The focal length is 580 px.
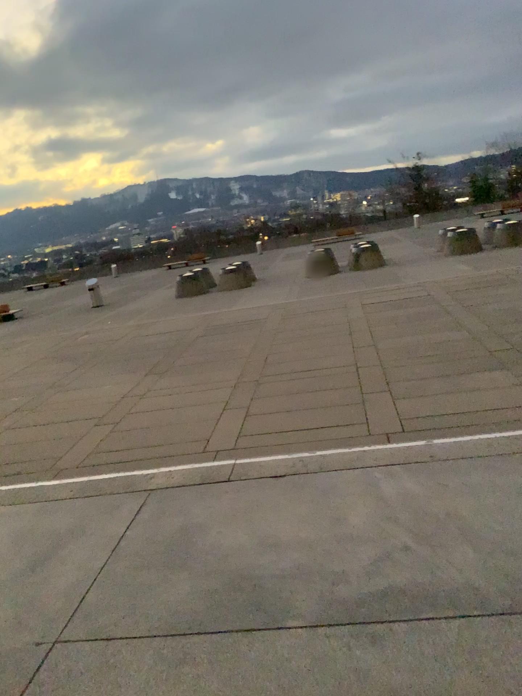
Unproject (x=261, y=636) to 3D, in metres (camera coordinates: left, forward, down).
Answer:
(0.00, 2.28, 1.17)

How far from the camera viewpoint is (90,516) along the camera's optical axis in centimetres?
352

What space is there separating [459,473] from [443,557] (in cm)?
85

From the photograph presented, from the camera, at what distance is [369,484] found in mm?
3383

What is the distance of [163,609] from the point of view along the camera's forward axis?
2.55 meters

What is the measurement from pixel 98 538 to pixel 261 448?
150cm

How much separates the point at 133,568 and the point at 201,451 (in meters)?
1.66

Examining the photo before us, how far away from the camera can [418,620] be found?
7.29 feet

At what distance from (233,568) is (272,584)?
0.25m

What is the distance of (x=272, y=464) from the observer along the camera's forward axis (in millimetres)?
3889

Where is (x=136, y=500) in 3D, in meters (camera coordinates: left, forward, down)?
(0.78, 3.65, 1.01)

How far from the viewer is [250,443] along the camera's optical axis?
14.8 feet

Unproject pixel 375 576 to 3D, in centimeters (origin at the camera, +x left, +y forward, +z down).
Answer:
(-50, 252, 103)

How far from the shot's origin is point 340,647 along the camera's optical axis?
2.16 meters

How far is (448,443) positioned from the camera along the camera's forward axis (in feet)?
11.8

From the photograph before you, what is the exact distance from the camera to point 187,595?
2.61m
